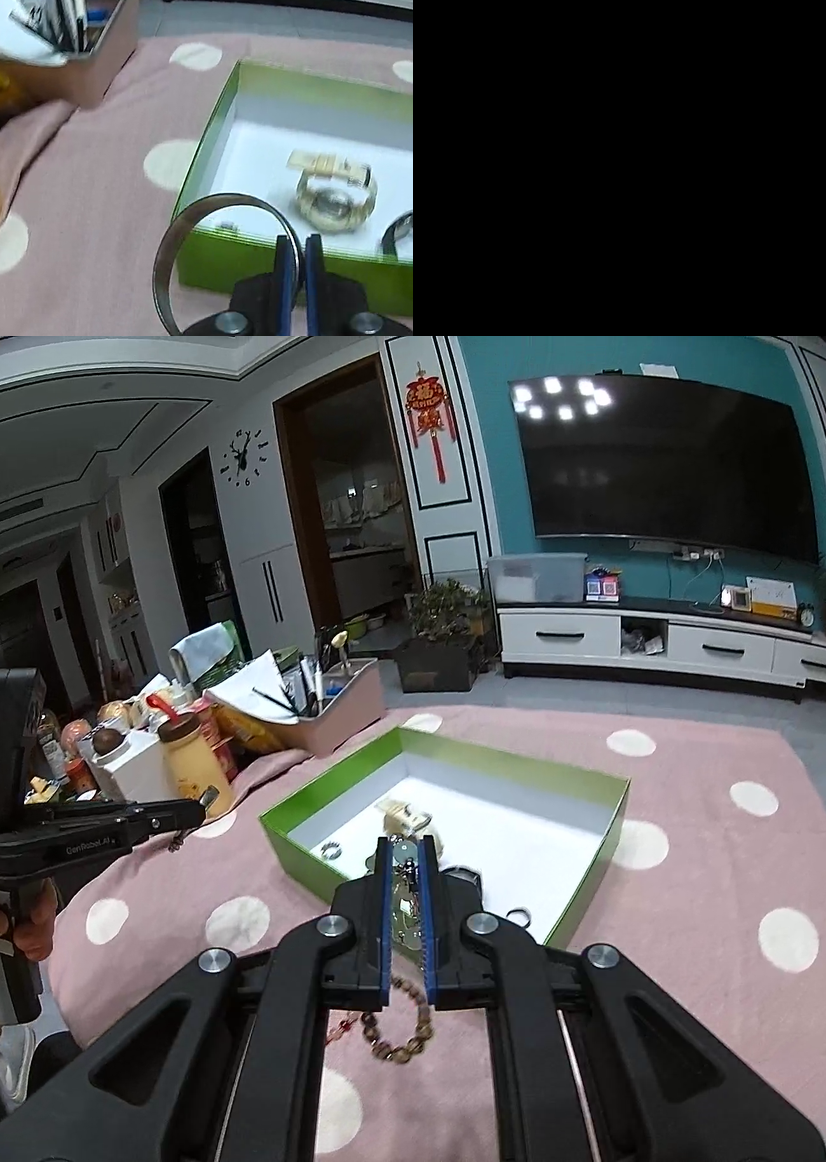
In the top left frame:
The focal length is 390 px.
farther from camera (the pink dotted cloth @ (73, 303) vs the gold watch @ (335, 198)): gold watch
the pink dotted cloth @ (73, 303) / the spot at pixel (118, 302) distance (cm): 3.5
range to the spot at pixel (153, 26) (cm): 161.5
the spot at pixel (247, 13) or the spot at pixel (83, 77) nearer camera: spot at pixel (83, 77)
